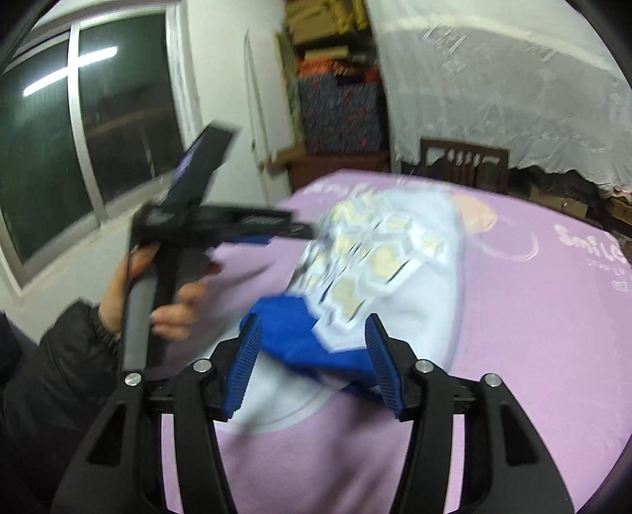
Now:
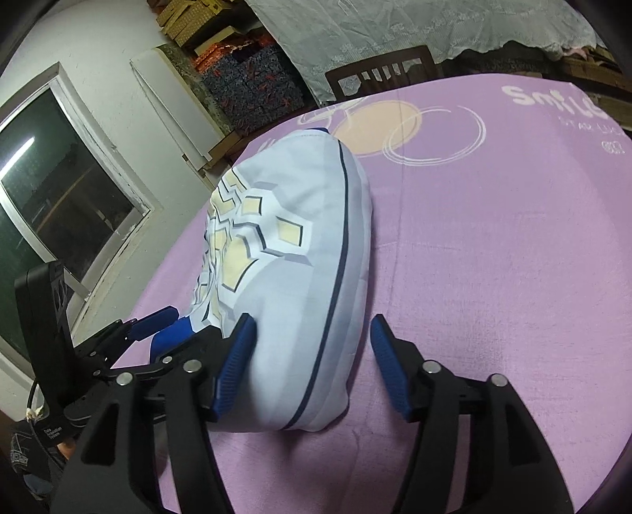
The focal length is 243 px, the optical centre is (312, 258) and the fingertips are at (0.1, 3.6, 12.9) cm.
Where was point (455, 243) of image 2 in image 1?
[499, 319]
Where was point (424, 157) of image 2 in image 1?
[493, 249]
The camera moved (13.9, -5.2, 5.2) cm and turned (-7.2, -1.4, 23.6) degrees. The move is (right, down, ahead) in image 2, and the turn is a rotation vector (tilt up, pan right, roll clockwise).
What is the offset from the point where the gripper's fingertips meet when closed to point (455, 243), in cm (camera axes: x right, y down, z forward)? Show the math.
Match in image 1: (499, 319)
Lens distortion: too large to triangulate
Depth by eye ~ 15.7 cm
Right of the camera ~ 10.5 cm
Down from the camera ~ -1.1 cm
Offset = (right, down, depth) - fingertips = (10.5, -1.1, 15.7) - (0.1, 3.6, 12.9) = (10.4, -4.7, 2.8) cm
Would the fingertips close on that exact spot? no
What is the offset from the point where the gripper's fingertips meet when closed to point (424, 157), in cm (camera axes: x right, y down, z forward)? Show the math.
Match in image 1: (493, 249)
Lens distortion: too large to triangulate
Depth by eye ~ 24.6 cm
Right of the camera ~ 13.1 cm
Down from the camera ~ -11.9 cm
Offset = (right, down, depth) - fingertips = (13.1, -11.9, 24.6) - (0.1, 3.6, 12.9) = (13.0, -15.5, 11.7) cm
Would the fingertips close on that exact spot? no
